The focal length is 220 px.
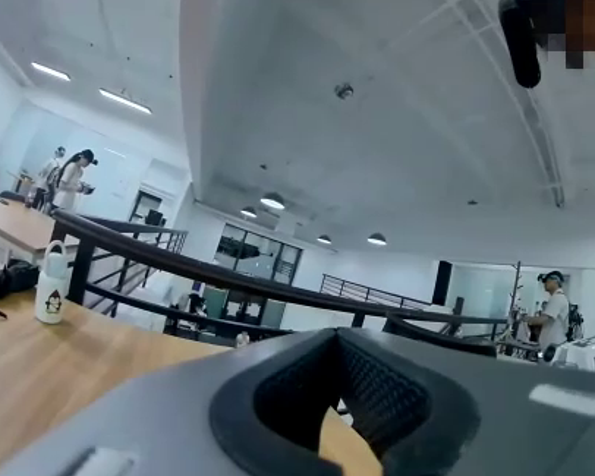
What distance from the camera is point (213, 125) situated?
2.59 meters

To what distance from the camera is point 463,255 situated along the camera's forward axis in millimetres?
3804

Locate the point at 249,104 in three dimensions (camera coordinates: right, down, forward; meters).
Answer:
(-0.862, -2.213, 3.358)

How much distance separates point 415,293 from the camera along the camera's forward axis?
4.80 m

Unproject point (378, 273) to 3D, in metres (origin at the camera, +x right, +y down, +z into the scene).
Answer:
(2.150, 0.975, 5.640)

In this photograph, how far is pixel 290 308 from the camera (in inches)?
287.89

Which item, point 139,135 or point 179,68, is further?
point 139,135

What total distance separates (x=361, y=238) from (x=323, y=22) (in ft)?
16.97

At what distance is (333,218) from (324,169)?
2.12m

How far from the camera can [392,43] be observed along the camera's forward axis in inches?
65.75

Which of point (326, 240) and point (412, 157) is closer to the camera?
point (412, 157)

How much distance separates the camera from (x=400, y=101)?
235.0 centimetres

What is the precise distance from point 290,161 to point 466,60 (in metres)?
3.78

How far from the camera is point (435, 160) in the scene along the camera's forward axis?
10.109ft

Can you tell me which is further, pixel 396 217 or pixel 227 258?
pixel 227 258

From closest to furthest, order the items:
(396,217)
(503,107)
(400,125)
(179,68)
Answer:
1. (179,68)
2. (503,107)
3. (400,125)
4. (396,217)

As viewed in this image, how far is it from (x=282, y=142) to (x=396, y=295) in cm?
447.3

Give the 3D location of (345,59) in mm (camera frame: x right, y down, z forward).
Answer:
(494, -2103, 2080)

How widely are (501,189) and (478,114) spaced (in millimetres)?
1944

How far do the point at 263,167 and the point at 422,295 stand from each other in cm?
494.0

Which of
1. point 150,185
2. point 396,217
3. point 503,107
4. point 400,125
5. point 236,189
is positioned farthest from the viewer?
point 236,189

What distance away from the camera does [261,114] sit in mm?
3541

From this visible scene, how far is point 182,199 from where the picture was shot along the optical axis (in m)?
4.63
